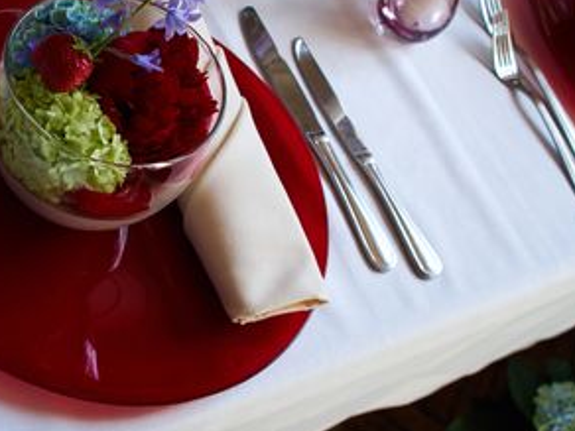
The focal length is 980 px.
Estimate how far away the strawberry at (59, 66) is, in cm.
56.2
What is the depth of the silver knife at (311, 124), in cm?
77.2
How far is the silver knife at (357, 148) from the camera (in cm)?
78.4
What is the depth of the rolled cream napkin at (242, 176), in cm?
63.8
